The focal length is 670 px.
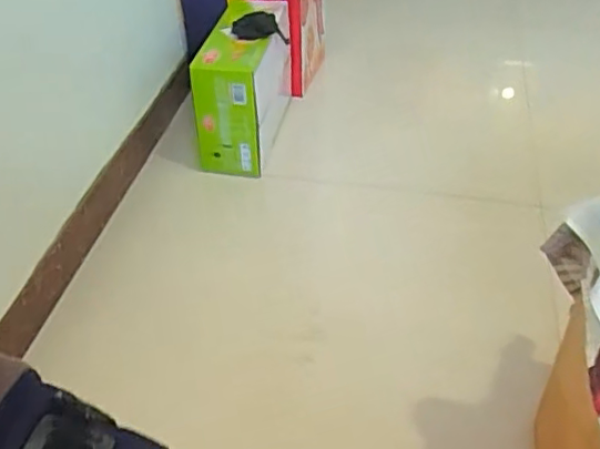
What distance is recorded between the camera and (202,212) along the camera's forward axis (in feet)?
4.127

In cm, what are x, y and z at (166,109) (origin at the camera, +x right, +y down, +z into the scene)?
(-27.7, -24.1, 136.1)

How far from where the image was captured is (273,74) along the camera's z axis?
48.66 inches

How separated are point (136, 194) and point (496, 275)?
650mm

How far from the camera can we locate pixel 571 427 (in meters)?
0.754

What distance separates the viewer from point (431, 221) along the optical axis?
120.8cm

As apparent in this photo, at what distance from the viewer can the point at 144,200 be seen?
1.252 metres

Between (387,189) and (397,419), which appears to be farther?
(387,189)

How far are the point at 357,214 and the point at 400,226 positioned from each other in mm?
77

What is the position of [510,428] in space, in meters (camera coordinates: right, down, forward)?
(0.265, 0.256, 0.899)

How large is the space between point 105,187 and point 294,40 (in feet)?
1.603

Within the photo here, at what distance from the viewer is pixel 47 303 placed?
103.7cm

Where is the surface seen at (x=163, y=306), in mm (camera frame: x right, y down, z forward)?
(-232, 137, 1131)

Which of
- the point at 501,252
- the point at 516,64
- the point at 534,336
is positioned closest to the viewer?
the point at 534,336

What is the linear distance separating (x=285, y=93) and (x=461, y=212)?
47.0 centimetres

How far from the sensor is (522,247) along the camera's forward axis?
1149mm

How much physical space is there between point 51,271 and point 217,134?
0.396m

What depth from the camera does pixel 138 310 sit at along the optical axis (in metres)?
1.128

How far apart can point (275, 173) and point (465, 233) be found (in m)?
0.362

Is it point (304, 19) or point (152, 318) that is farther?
point (304, 19)

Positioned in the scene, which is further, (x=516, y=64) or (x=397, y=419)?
(x=516, y=64)

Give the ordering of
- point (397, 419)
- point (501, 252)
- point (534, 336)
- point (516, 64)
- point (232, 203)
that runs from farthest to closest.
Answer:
point (516, 64) > point (232, 203) > point (501, 252) > point (534, 336) > point (397, 419)

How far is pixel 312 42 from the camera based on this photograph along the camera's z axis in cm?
143.6
